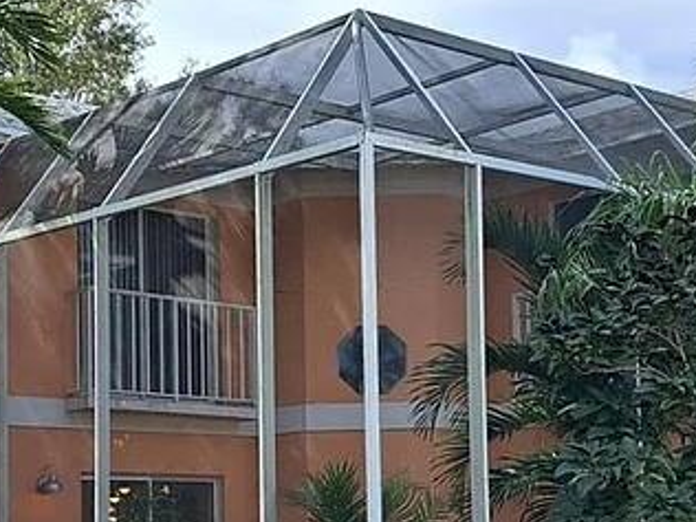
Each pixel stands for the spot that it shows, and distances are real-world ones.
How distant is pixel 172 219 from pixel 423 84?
2209 mm

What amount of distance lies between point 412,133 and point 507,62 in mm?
1682

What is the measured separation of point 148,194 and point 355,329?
5.50ft

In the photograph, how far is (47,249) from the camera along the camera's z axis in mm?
11291

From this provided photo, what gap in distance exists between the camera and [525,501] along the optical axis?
952 cm

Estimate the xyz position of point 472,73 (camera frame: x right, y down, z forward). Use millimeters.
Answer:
(806, -1211, 10331)

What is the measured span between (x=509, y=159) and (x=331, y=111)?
1.14 m

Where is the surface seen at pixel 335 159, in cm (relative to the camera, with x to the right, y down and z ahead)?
(-8, -58, 915)

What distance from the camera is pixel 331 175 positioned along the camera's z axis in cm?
951

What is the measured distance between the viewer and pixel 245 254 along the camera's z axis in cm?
1062

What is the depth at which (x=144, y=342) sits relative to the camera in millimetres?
11260

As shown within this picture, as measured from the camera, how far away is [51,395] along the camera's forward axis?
444 inches

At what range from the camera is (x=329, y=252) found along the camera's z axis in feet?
32.3

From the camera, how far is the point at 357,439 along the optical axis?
9.69 meters

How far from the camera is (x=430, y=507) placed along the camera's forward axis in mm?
9448

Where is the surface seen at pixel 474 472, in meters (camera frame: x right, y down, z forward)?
(0.75, 1.26, 9.21)

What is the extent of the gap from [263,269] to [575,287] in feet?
6.36

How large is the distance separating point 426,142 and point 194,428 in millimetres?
3133
